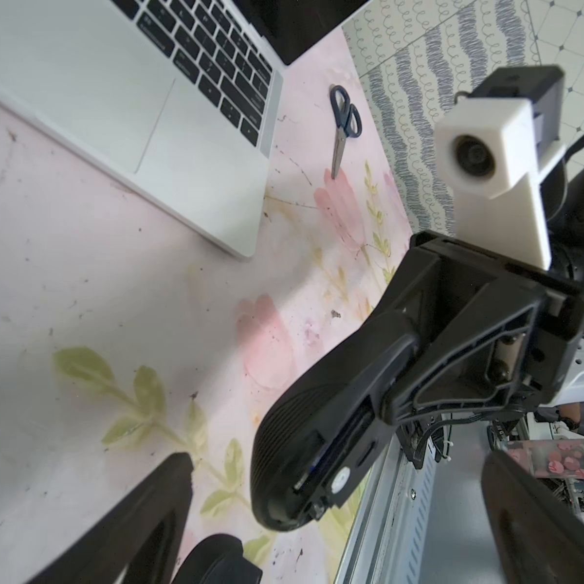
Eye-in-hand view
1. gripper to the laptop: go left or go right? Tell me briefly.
Hmm, left.
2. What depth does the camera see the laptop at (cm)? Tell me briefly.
19.5 centimetres from the camera.
